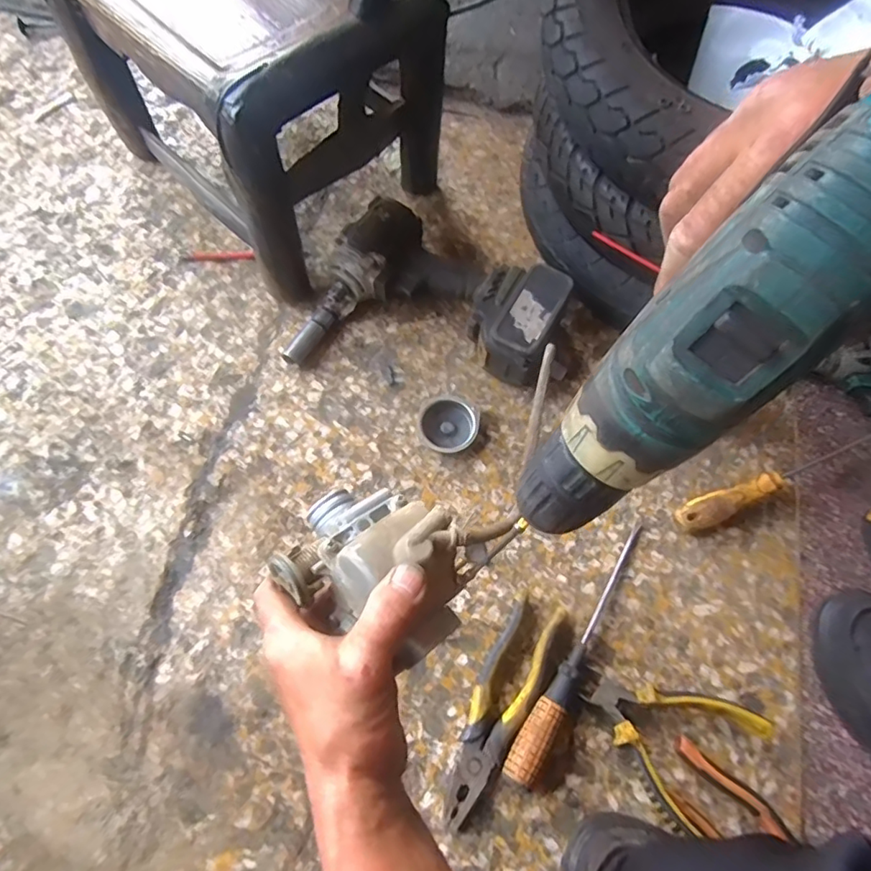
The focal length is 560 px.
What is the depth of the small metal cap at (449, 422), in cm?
57.9
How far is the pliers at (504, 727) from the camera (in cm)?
48.5
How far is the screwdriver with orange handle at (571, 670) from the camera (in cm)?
49.8
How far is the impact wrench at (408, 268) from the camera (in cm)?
59.4
